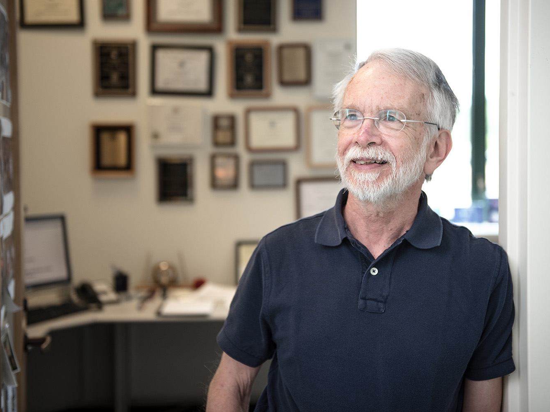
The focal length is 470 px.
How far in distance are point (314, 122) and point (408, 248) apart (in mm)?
1898

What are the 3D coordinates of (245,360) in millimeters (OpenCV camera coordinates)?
(-78, 409, 1235)

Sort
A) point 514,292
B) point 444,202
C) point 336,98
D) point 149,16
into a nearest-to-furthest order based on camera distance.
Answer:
point 514,292, point 336,98, point 149,16, point 444,202

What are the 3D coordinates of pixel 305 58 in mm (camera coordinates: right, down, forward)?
(190, -916, 2898)

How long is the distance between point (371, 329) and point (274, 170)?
1967 mm

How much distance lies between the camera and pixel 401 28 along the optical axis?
3.25 metres

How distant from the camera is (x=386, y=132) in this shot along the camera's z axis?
114 cm

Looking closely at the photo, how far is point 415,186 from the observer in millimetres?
1197

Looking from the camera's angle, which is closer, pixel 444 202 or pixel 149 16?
pixel 149 16

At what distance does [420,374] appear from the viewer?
106 cm

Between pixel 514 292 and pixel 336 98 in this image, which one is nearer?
pixel 514 292

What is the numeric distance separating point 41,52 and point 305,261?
99.8 inches

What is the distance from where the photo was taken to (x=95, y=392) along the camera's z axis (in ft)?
9.75

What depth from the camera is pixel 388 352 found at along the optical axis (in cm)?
106

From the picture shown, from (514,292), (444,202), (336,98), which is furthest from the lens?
(444,202)

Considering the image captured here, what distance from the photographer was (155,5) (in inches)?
113

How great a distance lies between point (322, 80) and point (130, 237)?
1.56 metres

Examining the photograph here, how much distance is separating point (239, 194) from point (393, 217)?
6.17 ft

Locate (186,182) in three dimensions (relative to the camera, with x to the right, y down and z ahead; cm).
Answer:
(-56, -15, 295)

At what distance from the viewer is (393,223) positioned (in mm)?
1182

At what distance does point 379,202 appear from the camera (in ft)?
3.74

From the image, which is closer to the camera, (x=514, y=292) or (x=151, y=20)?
(x=514, y=292)

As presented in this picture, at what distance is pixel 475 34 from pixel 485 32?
0.08 metres
